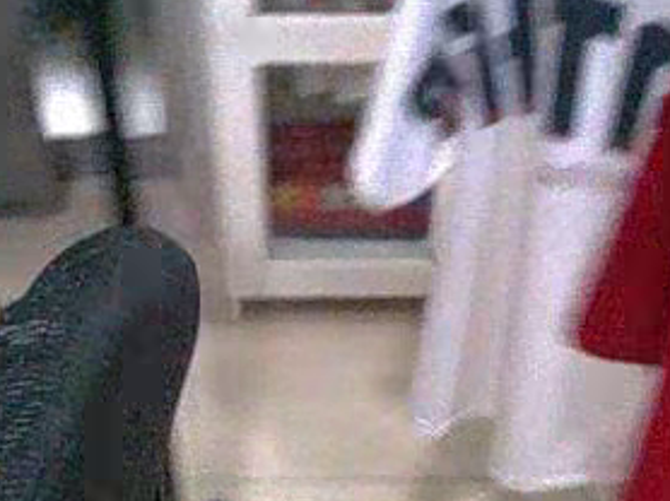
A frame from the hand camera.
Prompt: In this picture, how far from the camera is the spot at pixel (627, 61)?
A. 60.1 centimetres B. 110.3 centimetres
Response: A

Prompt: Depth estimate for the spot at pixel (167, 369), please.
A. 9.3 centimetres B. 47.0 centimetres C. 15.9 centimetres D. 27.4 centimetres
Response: A

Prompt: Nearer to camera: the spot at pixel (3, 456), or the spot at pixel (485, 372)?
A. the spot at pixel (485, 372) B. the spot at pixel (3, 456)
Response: B

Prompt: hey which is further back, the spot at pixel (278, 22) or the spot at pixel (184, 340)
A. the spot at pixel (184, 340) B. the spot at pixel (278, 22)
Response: B

